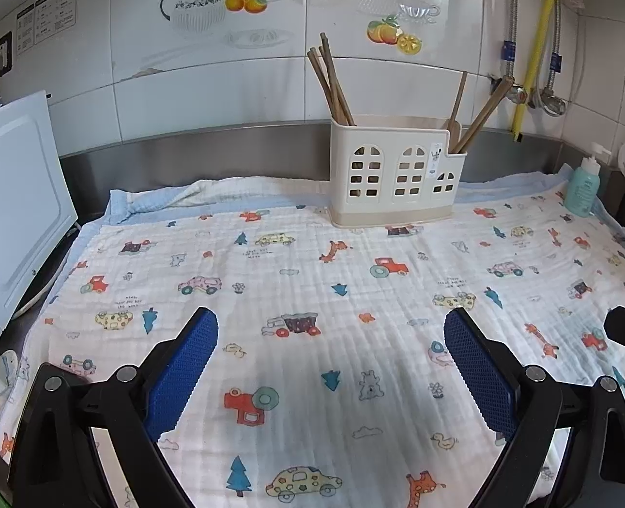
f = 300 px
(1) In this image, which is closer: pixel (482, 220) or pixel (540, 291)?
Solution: Pixel (540, 291).
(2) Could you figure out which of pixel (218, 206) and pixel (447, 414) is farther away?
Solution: Pixel (218, 206).
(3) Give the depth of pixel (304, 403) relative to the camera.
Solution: 21.6 centimetres.
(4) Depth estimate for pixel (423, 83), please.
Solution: 43.6 centimetres.
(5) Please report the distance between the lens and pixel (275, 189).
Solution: 46.7 centimetres.
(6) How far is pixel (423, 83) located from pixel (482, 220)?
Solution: 26.0 centimetres.
